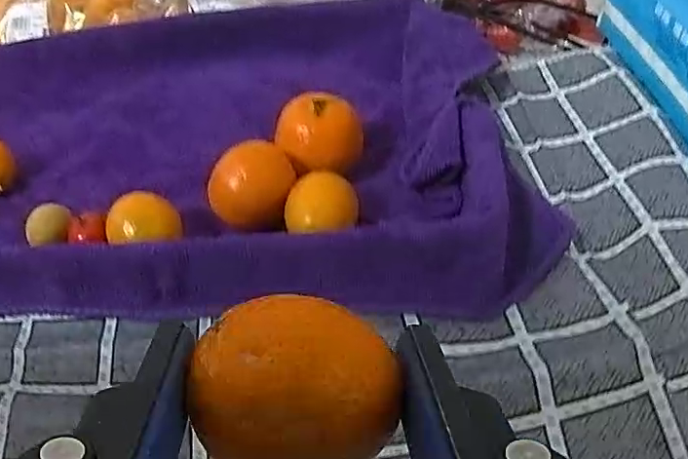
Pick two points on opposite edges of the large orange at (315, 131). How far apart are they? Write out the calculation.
Real size ~ 4.1 cm
Edges: (276, 129), (363, 135)
Size in the image = sqrt((363 - 276)**2 + (135 - 129)**2) = 87 px
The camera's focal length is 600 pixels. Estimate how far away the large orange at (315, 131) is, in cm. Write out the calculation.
Depth = focal length * real size / size in the image = 600 * 4.1 / 87 = 28.3 cm
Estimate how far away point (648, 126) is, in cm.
28.7
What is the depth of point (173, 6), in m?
0.406
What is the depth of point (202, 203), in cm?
29.7
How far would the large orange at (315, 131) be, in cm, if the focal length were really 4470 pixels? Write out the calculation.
Depth = focal length * real size / size in the image = 4470 * 4.1 / 87 = 210.7 cm
